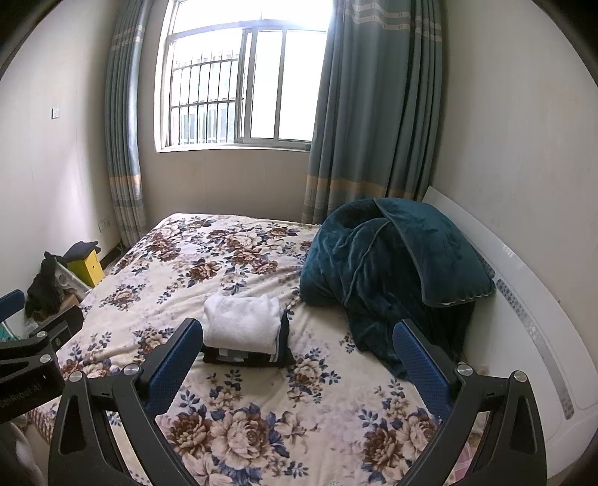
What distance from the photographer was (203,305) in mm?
870

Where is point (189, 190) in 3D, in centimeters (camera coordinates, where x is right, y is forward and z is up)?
(-98.6, 177.1, 51.4)

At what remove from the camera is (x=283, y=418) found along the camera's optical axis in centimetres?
54.4

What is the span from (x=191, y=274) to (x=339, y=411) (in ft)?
2.851

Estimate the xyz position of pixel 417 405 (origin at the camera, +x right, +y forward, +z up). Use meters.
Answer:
(0.389, 0.594, -0.532)

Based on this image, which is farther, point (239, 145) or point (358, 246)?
point (239, 145)

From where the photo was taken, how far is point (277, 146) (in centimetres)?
175.3

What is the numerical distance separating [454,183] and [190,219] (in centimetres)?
176.1

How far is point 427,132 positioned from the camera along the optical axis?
1339 mm

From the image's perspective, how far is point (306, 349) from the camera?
2.540ft

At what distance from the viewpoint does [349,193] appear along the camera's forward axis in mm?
1685

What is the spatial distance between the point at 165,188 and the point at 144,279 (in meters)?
1.160

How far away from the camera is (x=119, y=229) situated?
5.655 ft

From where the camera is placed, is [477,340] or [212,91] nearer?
[477,340]

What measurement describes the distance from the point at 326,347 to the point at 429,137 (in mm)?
1540

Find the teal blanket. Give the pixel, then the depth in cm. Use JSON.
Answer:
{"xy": [381, 269], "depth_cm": 97.6}

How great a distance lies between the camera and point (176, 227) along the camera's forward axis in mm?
1376
